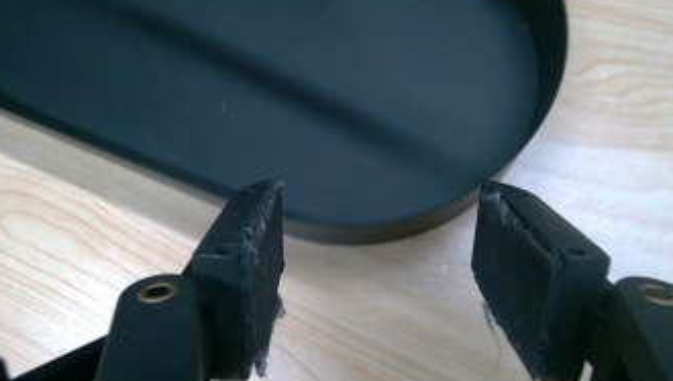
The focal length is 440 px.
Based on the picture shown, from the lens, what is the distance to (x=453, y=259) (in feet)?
0.52

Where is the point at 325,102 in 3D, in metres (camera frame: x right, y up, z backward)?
(-0.005, 0.036, -0.184)

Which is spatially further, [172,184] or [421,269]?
[172,184]

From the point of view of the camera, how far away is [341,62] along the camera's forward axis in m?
0.19

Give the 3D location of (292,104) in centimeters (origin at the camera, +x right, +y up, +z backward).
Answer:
(-1.8, 3.5, -18.5)

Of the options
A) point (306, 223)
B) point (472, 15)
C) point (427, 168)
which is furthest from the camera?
point (472, 15)

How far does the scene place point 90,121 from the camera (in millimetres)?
195

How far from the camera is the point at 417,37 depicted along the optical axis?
18.9 cm

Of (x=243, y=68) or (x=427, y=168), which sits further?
(x=243, y=68)

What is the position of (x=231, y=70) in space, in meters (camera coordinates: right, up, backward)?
(-0.046, 0.053, -0.196)

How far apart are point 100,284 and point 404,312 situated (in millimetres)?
116

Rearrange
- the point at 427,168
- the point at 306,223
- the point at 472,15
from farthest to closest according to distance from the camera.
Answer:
the point at 472,15 > the point at 427,168 > the point at 306,223

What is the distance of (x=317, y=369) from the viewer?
0.497ft

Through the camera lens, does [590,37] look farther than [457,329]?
Yes

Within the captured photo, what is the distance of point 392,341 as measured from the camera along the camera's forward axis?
0.497 ft

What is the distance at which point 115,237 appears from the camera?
0.18 m

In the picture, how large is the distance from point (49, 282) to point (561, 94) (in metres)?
0.22

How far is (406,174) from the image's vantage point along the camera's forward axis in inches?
6.68

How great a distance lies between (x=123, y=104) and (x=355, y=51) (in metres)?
0.10

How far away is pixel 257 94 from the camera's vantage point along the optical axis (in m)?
0.19

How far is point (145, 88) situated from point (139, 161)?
0.04 metres

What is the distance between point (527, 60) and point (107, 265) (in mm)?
187

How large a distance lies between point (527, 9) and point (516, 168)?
7.0 centimetres
